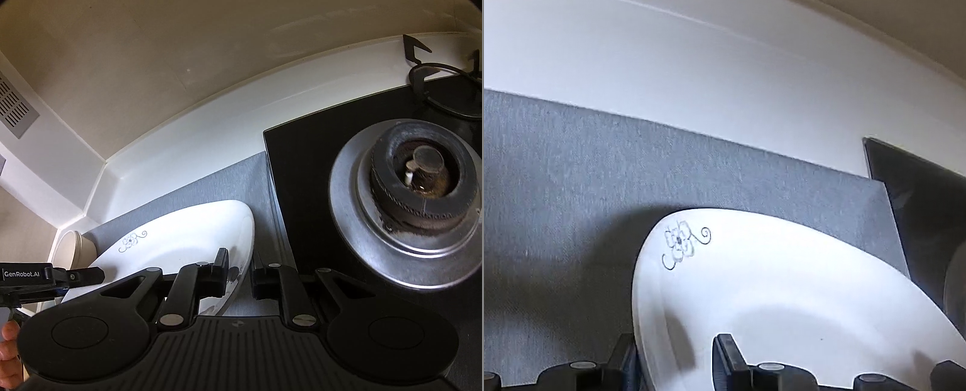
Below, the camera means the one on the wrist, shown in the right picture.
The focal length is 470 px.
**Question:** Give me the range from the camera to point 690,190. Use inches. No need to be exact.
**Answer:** 11 inches, roughly.

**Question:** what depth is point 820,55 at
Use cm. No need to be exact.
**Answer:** 41 centimeters.

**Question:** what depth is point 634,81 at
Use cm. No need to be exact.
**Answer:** Close to 31 centimeters.

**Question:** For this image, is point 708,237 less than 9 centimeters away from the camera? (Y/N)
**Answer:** N

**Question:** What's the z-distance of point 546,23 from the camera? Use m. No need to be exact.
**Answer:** The depth is 0.31 meters.

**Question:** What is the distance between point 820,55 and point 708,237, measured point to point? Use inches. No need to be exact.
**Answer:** My estimate is 11 inches.

